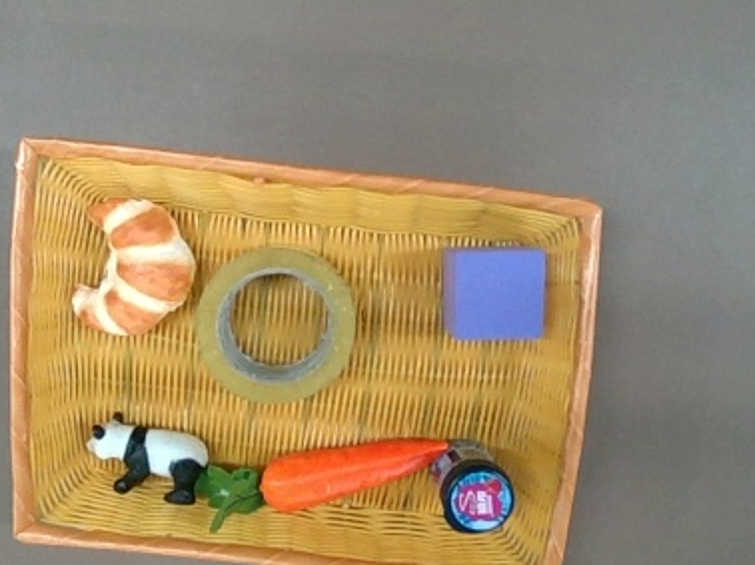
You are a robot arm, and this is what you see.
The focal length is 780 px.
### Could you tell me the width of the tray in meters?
0.276 m

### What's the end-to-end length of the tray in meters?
0.395 m

